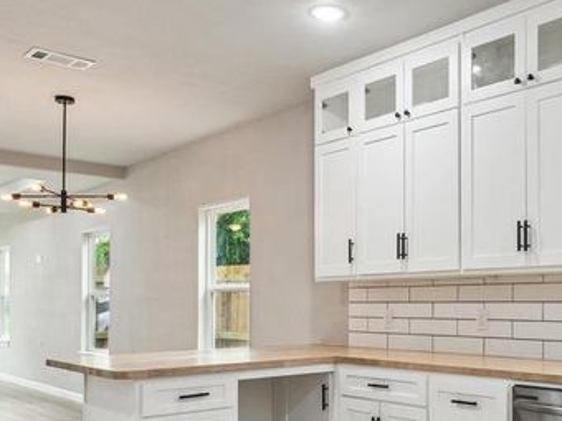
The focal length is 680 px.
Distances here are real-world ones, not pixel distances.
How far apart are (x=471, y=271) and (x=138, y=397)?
5.59 ft

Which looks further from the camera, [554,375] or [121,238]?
[121,238]

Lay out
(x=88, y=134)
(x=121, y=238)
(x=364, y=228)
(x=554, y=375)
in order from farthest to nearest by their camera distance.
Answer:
(x=121, y=238)
(x=88, y=134)
(x=364, y=228)
(x=554, y=375)

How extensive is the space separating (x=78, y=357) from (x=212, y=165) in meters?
2.60

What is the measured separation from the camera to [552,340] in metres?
3.24

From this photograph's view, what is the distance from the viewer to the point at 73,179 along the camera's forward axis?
333 inches

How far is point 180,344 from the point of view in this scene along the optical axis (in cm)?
639

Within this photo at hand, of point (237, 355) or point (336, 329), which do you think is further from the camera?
point (336, 329)

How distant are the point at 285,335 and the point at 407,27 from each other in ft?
7.94

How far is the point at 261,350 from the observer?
422 cm

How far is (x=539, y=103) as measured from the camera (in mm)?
3087

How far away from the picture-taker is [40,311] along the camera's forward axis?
32.3 ft

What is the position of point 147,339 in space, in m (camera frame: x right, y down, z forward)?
(-1.27, 1.29, 6.91)

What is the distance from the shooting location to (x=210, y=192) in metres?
6.16

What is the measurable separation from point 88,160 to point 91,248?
153 cm

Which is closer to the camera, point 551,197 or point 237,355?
point 551,197

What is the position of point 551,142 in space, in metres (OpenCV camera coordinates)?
(1.23, -0.31, 3.01)

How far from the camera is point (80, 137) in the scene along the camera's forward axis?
6572 millimetres

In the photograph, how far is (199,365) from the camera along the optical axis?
10.7 feet

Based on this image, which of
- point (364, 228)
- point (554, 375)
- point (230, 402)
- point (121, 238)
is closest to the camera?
point (554, 375)

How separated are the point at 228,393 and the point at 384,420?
0.80m

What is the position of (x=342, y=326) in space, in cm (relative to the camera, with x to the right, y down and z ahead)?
(43, 80, 462)

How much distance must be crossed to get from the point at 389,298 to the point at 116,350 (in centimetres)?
406
